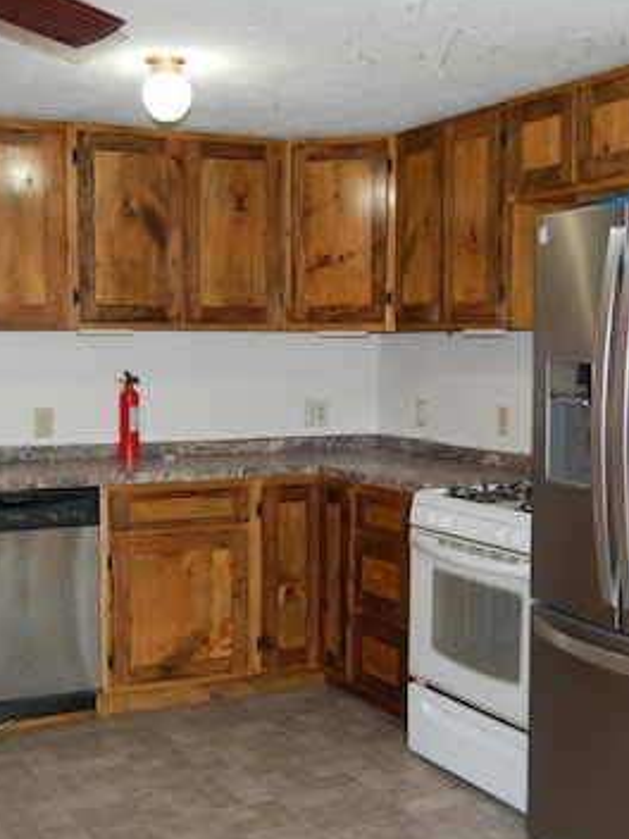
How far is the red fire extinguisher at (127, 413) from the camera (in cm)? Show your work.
Edge pixels: (129, 371), (129, 467)
Actual span: about 39.5 cm
Apparent span = 467 - 371 = 96 px
Focal length: about 1170 px
Distance from the camera = focal length * actual span / apparent span = 1170 * 39.5 / 96 = 481.4 cm
